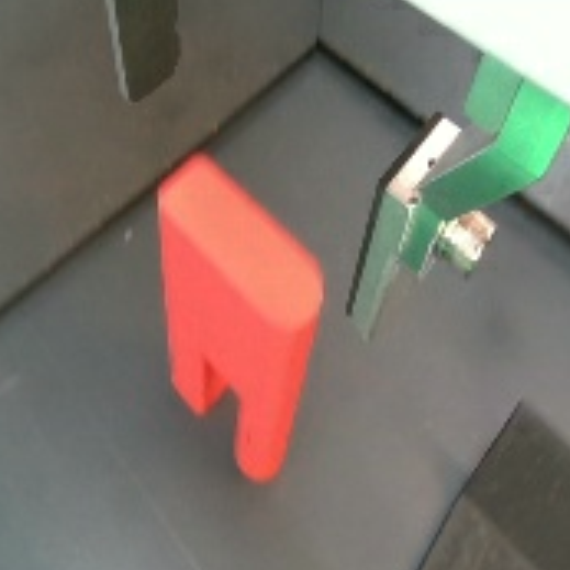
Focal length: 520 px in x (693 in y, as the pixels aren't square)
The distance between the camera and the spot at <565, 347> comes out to 29 cm.
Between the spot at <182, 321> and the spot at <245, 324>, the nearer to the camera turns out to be the spot at <245, 324>.
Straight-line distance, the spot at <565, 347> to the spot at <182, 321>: 21 cm.
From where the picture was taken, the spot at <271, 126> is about 35 cm away.
